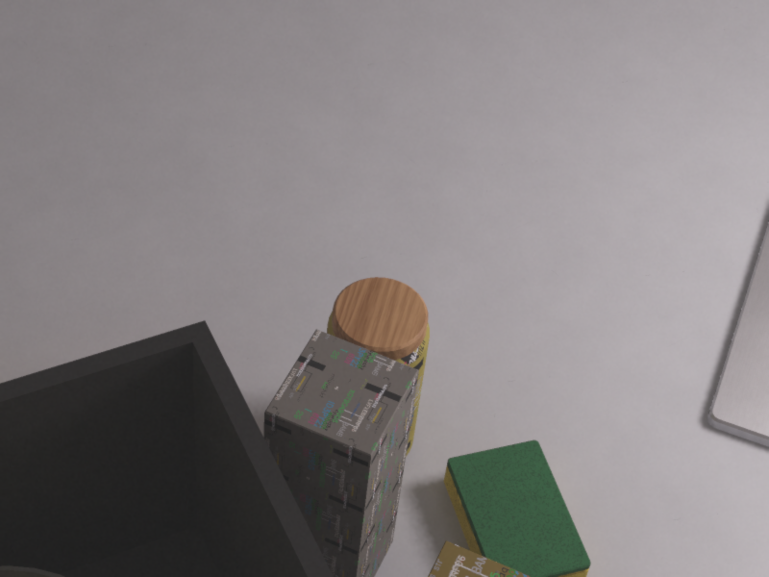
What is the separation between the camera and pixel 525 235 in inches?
54.13

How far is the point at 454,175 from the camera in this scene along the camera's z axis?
141.5 centimetres

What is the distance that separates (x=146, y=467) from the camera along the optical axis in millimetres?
1076

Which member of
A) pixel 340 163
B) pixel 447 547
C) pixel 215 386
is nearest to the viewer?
pixel 215 386

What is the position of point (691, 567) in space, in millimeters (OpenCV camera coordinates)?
(227, 206, 1173)

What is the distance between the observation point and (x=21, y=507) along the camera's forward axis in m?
1.045

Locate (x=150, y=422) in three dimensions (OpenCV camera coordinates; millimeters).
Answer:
(-153, 88, 1039)

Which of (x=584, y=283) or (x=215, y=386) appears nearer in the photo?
(x=215, y=386)

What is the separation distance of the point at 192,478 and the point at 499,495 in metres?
0.226

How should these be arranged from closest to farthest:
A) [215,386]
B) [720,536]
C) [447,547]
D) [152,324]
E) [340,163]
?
1. [215,386]
2. [447,547]
3. [720,536]
4. [152,324]
5. [340,163]

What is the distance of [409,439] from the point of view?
3.920 feet

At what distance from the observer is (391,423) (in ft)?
3.237

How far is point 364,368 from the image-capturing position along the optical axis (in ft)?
3.296

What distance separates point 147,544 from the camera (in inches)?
45.16

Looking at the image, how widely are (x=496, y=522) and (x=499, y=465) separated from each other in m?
0.049

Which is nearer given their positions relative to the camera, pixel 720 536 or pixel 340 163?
pixel 720 536

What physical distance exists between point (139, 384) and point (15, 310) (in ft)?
1.030

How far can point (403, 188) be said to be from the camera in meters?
1.400

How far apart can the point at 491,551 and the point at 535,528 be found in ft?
0.128

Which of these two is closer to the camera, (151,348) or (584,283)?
(151,348)

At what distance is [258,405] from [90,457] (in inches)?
8.70

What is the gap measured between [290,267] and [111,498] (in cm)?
31.3

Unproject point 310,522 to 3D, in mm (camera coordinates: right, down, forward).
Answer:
(-49, 154, 1049)
